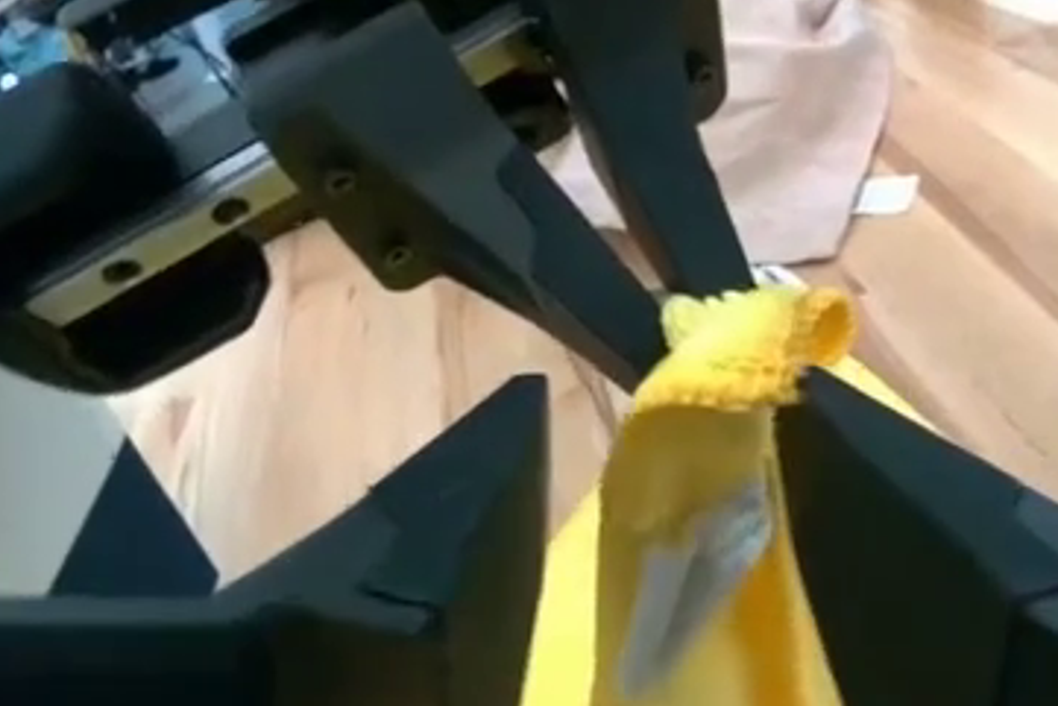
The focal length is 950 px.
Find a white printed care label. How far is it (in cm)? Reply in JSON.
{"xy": [696, 572], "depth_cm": 11.1}
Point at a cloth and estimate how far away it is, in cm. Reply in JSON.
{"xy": [789, 136], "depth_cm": 48.2}
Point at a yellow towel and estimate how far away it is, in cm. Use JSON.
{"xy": [678, 484], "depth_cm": 10.8}
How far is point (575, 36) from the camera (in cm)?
15.0
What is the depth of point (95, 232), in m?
0.16
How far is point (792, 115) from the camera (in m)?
0.50
